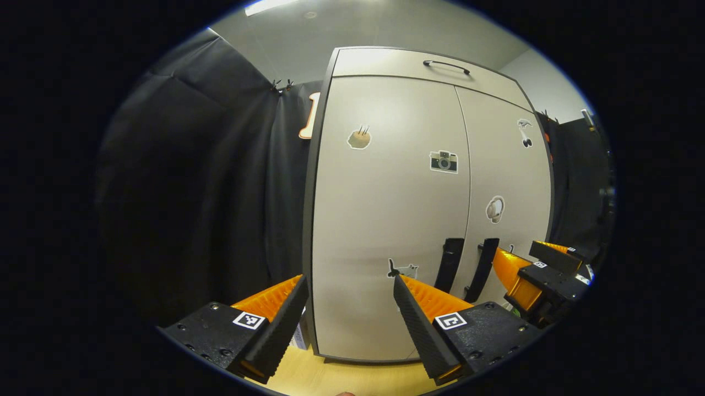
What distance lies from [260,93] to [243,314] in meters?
0.908

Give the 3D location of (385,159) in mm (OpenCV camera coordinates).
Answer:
(49, -70, 256)

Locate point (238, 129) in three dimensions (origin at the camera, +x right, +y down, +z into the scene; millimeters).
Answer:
(-445, -314, 528)

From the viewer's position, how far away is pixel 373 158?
0.258m

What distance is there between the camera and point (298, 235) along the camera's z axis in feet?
2.394

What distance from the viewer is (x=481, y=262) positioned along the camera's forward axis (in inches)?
8.30

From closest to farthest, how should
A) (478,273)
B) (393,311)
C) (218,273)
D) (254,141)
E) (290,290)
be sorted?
1. (290,290)
2. (478,273)
3. (393,311)
4. (218,273)
5. (254,141)

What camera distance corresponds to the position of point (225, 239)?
51.0cm

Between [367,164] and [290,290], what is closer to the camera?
[290,290]

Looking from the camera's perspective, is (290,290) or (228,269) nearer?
(290,290)

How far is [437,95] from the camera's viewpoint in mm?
246

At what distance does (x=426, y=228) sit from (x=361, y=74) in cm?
34.7

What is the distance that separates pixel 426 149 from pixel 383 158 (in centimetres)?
7.2

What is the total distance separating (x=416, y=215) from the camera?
0.823ft

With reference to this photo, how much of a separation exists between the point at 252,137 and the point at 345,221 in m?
0.647

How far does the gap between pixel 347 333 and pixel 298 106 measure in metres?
1.020

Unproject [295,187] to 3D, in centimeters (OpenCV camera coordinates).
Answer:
(-24.9, -6.2, 73.3)

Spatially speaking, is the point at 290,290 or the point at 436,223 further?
the point at 436,223

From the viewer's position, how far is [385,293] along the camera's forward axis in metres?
0.258

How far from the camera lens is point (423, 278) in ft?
0.817

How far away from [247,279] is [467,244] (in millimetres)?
797

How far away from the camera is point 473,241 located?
0.240m

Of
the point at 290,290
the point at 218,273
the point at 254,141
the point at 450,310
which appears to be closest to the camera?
the point at 450,310
